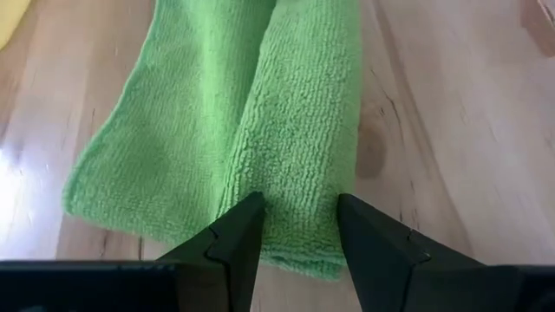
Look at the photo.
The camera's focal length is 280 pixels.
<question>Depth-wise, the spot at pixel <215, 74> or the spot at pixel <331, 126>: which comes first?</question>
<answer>the spot at pixel <331, 126></answer>
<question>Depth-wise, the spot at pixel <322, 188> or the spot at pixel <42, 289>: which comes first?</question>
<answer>the spot at pixel <42, 289></answer>
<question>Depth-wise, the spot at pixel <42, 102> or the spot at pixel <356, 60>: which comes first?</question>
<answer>the spot at pixel <356, 60></answer>
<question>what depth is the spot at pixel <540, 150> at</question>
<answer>approximately 12.5cm</answer>
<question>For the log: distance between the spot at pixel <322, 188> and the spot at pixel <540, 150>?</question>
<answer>approximately 10.4cm</answer>
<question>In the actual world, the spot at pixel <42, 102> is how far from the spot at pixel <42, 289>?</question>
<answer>approximately 17.0cm</answer>
